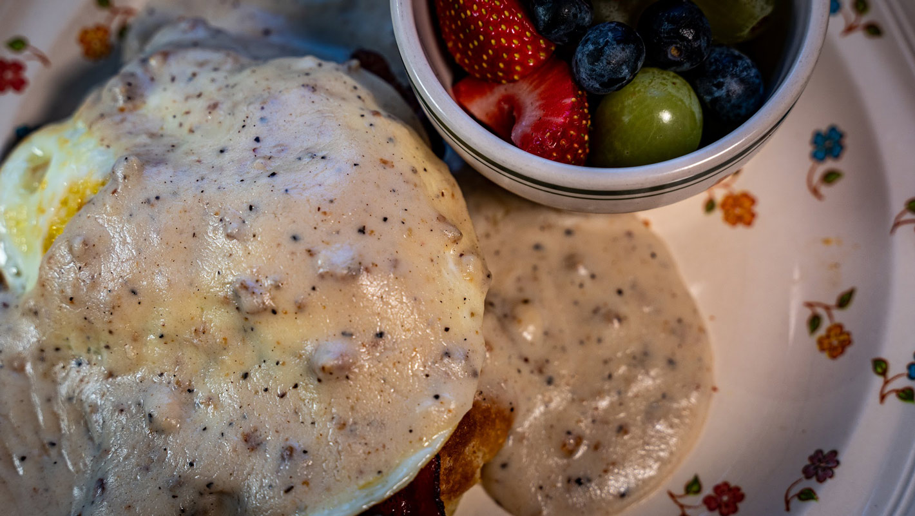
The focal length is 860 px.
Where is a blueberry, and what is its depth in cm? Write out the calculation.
Position in the image: (729, 84)
Edge pixels: (709, 52), (749, 117)
Size in pixels = √((749 - 709)² + (117 - 52)²) = 76 px
True size ≈ 1.5 cm
Depth = focal length · true size / size in pixels = 860 · 1.5 / 76 = 17.0 cm
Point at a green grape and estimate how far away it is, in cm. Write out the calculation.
Position in the image: (646, 121)
Edge pixels: (591, 150), (695, 96)
Size in pixels = √((695 - 591)² + (150 - 96)²) = 117 px
True size ≈ 2.3 cm
Depth = focal length · true size / size in pixels = 860 · 2.3 / 117 = 16.9 cm
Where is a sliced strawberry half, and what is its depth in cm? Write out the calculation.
Position in the image: (534, 112)
Edge pixels: (454, 86), (587, 128)
Size in pixels = √((587 - 454)² + (128 - 86)²) = 139 px
True size ≈ 2.8 cm
Depth = focal length · true size / size in pixels = 860 · 2.8 / 139 = 17.3 cm
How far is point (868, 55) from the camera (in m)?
0.205
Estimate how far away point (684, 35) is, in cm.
16.3
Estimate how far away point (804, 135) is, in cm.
21.0
